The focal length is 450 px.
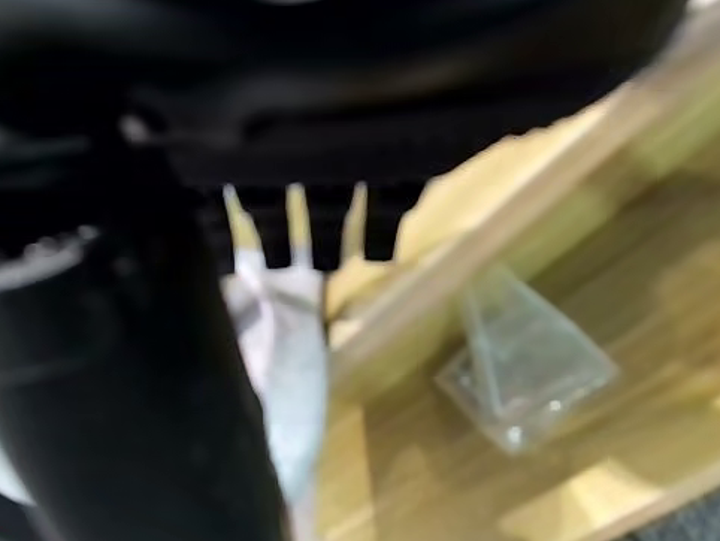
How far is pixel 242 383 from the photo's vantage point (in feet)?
0.210

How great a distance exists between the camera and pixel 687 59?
141mm

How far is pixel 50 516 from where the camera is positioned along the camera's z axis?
0.176ft

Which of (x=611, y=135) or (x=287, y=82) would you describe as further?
(x=611, y=135)

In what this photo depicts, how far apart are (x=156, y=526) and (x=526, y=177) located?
0.481 ft

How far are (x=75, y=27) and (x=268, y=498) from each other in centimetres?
6.7

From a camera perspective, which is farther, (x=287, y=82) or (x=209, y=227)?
(x=209, y=227)

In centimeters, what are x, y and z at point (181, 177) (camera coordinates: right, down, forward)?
(-2.4, -1.3, 5.8)

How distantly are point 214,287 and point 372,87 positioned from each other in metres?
0.033

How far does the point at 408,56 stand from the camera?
0.047 metres

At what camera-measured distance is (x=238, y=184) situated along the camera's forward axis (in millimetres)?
63

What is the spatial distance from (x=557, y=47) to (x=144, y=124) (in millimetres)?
47

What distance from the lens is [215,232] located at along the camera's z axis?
14.5 cm

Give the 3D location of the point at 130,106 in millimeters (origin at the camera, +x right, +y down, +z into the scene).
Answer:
(-25, -18, 47)

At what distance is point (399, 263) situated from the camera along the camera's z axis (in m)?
0.175

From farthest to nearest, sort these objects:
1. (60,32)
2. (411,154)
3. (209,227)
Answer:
(209,227) > (411,154) > (60,32)

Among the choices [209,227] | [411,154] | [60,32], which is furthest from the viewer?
[209,227]

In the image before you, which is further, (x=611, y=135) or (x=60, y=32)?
(x=611, y=135)

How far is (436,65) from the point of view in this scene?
0.048 metres

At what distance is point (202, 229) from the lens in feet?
0.202

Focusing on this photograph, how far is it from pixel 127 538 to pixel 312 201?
0.290ft

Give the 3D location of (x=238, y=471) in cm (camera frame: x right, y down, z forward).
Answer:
(-1.7, 2.8, 6.2)

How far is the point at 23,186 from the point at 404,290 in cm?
13.8
